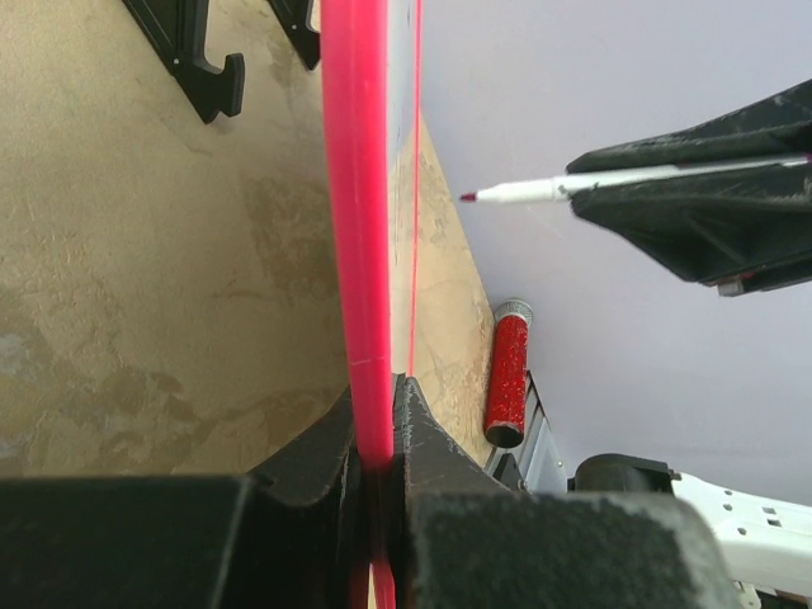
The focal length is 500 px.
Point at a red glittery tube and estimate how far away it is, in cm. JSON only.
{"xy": [514, 316], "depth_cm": 64.4}
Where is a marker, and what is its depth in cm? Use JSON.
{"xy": [553, 189], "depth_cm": 18.8}
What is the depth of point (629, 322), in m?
0.638
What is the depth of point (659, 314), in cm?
62.2
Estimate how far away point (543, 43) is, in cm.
58.8
